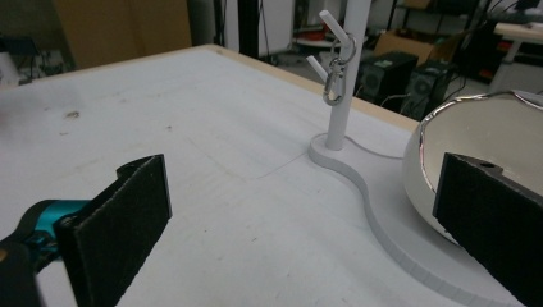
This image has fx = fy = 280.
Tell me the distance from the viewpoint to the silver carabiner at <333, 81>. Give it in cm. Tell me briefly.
About 28.8cm from the camera.
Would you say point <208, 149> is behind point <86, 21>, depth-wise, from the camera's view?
nope
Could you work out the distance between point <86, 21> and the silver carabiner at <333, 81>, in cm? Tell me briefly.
Roughly 182.5cm.
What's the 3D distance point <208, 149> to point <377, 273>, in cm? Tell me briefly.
That's roughly 23.1cm.
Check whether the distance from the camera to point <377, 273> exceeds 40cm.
nope
